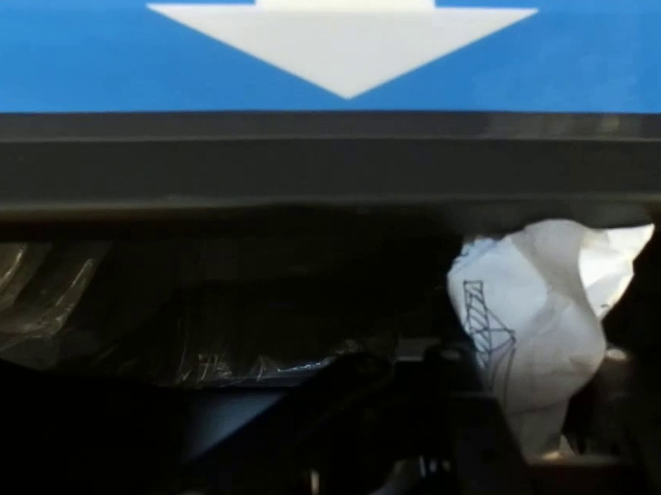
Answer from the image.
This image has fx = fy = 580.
Q: Guess how far the creased white scrap @ (557, 309) is from the lens.
[A] 2.3 inches
[B] 4.9 inches
A: [B]
Q: Give me the direct distance from the spot at pixel (159, 21) to the creased white scrap @ (557, 309).
[A] 1.4 inches
[B] 2.5 inches
[C] 4.6 inches
A: [C]
Q: Please give distance of the spot at pixel (305, 283) from the spot at pixel (511, 50).
[A] 24.3 inches
[B] 10.2 inches
[C] 15.7 inches
[D] 37.4 inches
A: [C]
Q: Depth comparison between the spot at pixel (27, 350) and the spot at pixel (529, 15): which is farther?
[A] the spot at pixel (529, 15)
[B] the spot at pixel (27, 350)
A: [B]
Q: Give the depth of the spot at pixel (305, 283) relative to the camera.
[A] 75.1 inches
[B] 39.4 inches
[C] 20.7 inches
[D] 143.3 inches
A: [C]
Q: Compute the depth of the spot at pixel (159, 21) in camera coordinates.
[A] 2.6 inches
[B] 5.6 inches
A: [B]
Q: Estimate the extra distance from the camera to the spot at pixel (243, 267) compared with the spot at pixel (325, 131).
[A] 88.4 inches
[B] 49.4 inches
[C] 15.4 inches
[D] 27.6 inches
A: [C]
